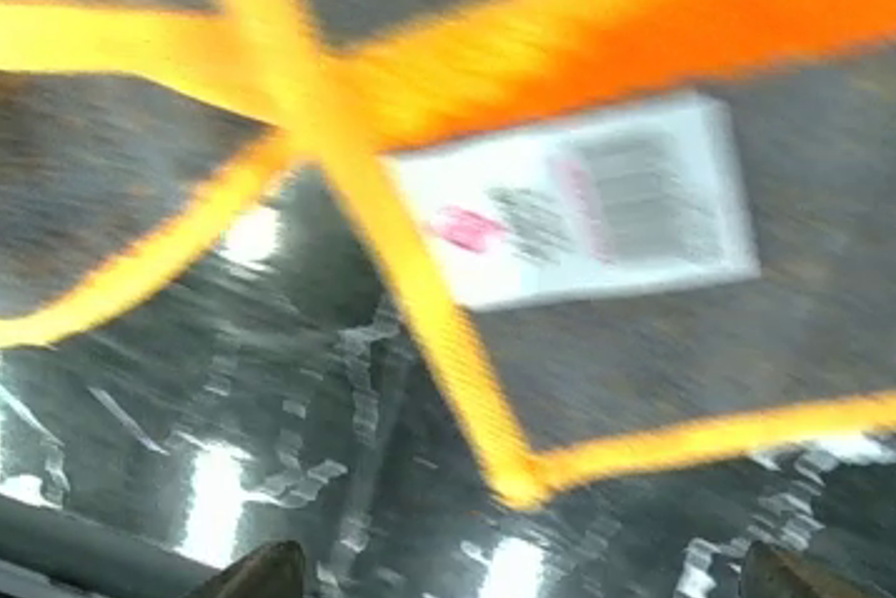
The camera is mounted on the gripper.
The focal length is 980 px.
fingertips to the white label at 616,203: 5.6 cm
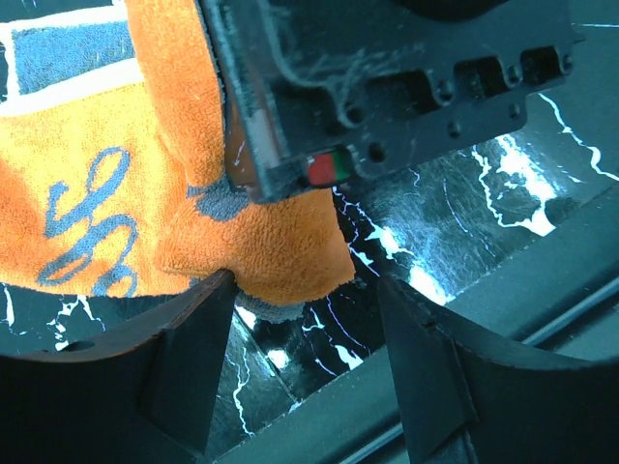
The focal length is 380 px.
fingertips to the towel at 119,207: 10.0 cm
